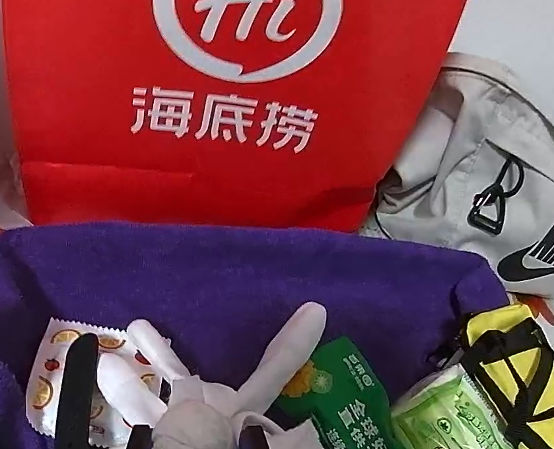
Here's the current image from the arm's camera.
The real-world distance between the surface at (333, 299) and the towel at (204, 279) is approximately 8.5cm.
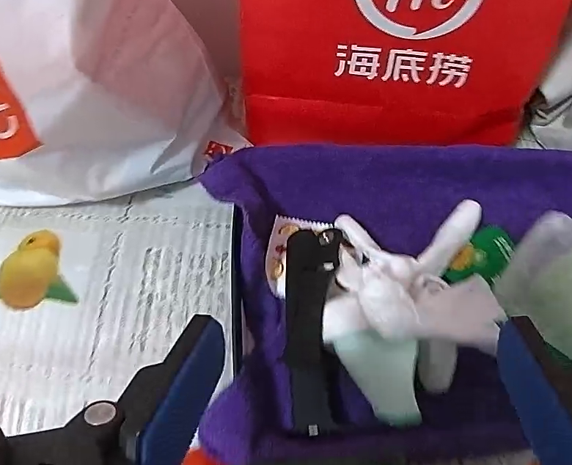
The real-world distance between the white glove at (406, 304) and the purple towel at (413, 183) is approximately 13.7cm.
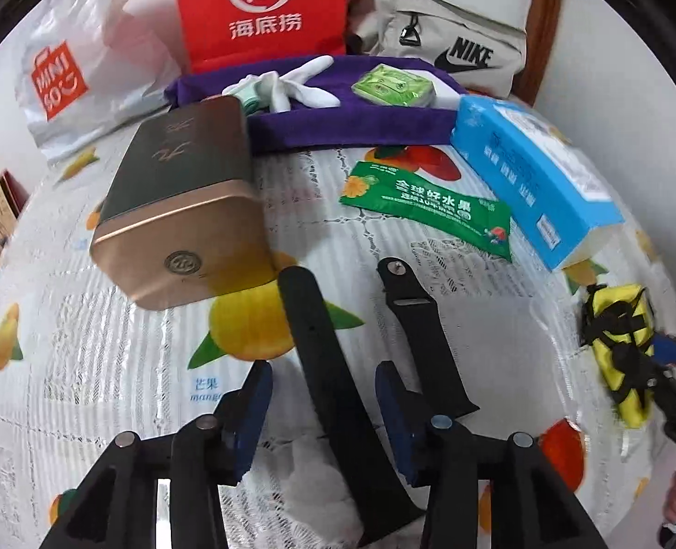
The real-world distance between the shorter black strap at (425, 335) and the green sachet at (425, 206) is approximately 9.2cm.
